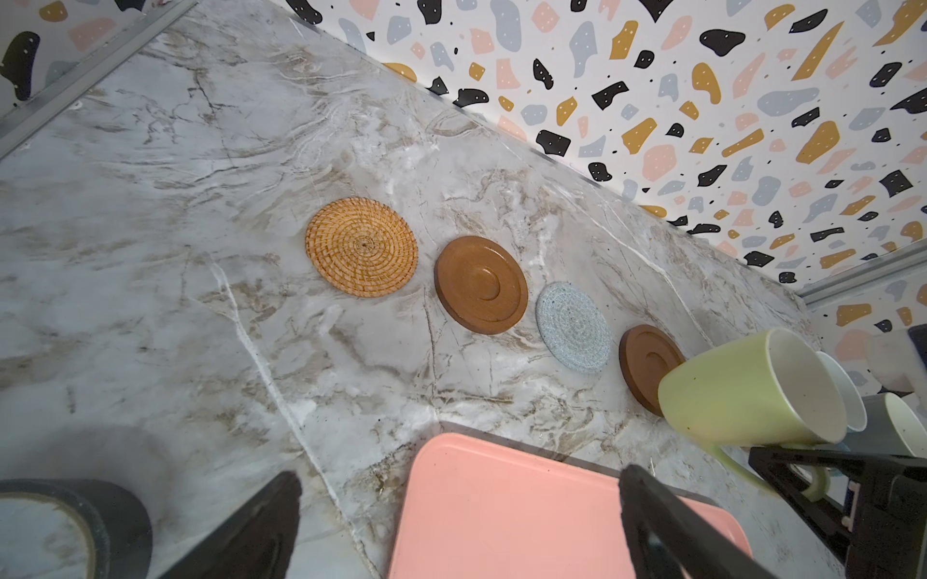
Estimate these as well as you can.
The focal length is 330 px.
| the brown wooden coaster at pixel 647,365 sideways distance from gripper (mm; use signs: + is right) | 241 |
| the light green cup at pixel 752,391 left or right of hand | right |
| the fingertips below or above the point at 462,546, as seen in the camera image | above |
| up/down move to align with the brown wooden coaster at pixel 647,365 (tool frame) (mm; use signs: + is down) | 157 |
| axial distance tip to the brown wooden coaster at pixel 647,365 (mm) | 267 |
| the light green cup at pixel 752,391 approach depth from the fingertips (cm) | 13 |
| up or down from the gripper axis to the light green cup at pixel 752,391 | down |
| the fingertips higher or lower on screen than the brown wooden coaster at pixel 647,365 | lower |
